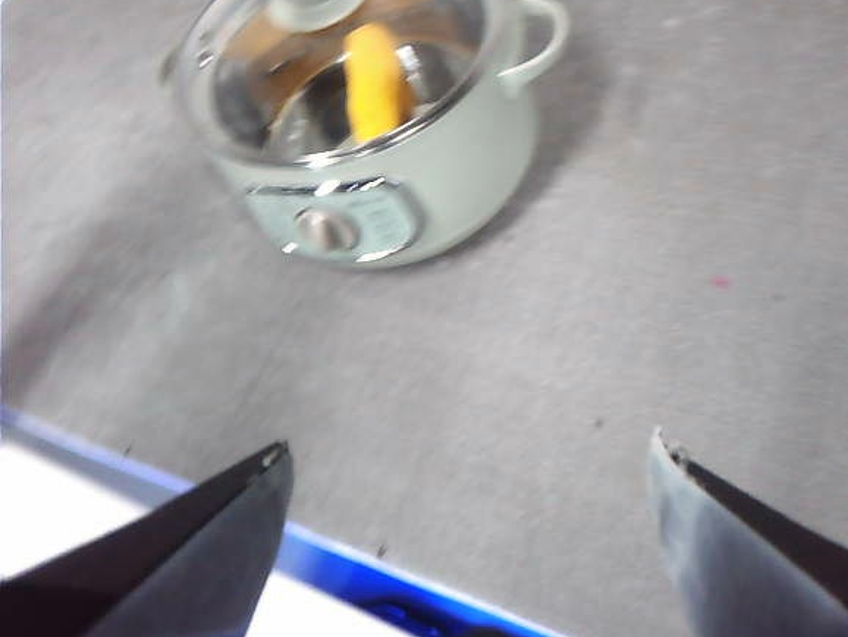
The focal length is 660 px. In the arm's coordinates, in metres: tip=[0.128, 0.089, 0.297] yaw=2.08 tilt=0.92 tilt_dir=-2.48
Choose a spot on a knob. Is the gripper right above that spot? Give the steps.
Knob: at (324, 229)
Where the gripper would land: (574, 631)
Gap right in the picture ≈ -0.142 m
Gap up in the picture ≈ 0.235 m
Picture right, in the arm's axes = (cos(yaw), sin(yaw)) = (cos(2.08), sin(2.08)) = (-0.487, 0.873)
Picture up, in the arm's axes = (-sin(yaw), cos(yaw)) = (-0.873, -0.487)
Move = gap right × picture right + gap up × picture up = -0.142 × (-0.487, 0.873) + 0.235 × (-0.873, -0.487) = (-0.136, -0.238) m
Goal = tip + move = (0.128, 0.089) + (-0.136, -0.238) = (-0.008, -0.149) m
Length of the move = √((-0.136)² + (-0.238)²) = 0.274 m
Lined up (within 0.02 m)? 0.274 ≥ 0.02, so no
